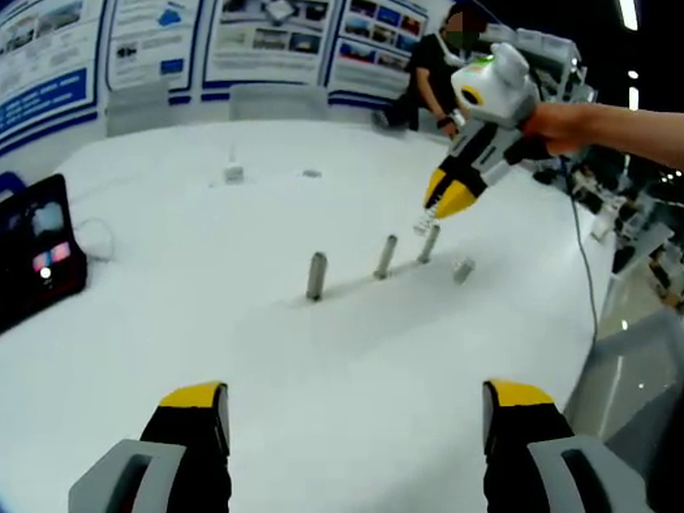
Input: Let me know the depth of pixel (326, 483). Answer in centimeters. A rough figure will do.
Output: 15 cm
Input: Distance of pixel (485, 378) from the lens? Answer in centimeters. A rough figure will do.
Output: 24 cm
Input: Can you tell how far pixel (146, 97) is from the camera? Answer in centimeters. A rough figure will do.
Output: 121 cm
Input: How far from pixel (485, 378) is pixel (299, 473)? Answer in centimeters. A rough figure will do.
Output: 20 cm
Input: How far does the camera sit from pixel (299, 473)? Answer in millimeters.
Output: 150 mm
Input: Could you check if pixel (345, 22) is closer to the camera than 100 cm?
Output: No
